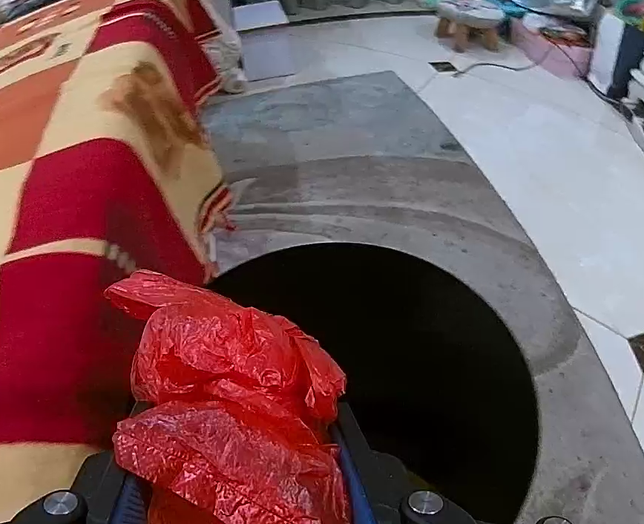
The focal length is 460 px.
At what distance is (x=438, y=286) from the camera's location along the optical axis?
245mm

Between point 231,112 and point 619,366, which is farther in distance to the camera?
point 231,112

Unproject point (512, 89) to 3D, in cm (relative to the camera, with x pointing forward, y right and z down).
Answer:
(134.1, 64.2, -56.3)

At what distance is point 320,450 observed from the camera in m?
0.09

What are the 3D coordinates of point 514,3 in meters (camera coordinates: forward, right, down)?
(1.539, 0.830, -1.047)

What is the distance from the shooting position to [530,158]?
3.578 feet

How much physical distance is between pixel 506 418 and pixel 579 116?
1.39 metres

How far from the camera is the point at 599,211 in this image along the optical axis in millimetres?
965

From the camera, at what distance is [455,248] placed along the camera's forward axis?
35.02 inches

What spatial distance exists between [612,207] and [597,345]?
16.92 inches

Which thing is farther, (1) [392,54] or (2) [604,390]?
(1) [392,54]

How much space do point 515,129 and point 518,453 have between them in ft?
3.89

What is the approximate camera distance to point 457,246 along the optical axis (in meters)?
0.89

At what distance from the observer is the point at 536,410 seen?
187 mm

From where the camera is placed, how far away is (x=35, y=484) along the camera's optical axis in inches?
6.22

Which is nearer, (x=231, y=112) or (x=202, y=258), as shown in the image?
(x=202, y=258)

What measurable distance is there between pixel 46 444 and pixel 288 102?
1259mm
